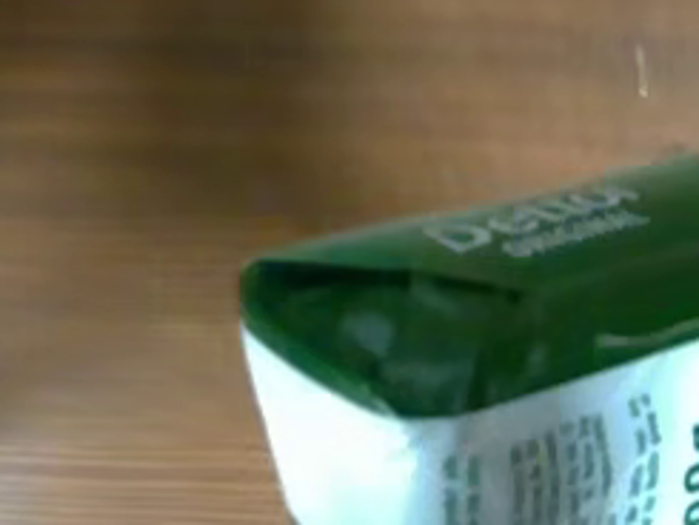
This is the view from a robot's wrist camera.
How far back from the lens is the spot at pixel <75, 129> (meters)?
0.192 m.
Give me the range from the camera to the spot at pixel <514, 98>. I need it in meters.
0.178 m.
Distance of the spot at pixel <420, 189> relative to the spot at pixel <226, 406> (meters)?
0.062 m.
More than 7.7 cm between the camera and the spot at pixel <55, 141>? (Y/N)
Y.
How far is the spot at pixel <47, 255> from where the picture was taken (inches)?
7.8 in.
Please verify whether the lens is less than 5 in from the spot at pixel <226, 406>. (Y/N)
N.
